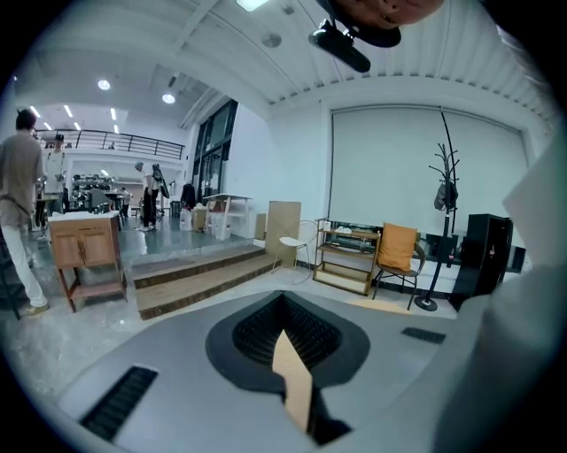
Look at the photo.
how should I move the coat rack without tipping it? Grip the pole firmly, keep it upright and move it slowly, since it's tall and thin.
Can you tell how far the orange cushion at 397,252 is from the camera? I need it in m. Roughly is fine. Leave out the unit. 1.1
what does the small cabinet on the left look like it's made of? Brown wood
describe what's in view A fisheye view of a bright, open indoor space with people standing on the left, a few low steps, a shelf, chairs and a coat rack along the far wall.
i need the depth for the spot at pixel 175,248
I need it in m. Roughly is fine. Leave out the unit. 1.5
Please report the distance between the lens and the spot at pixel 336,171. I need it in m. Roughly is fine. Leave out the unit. 1.9
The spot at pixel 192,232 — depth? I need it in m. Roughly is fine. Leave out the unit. 2.5
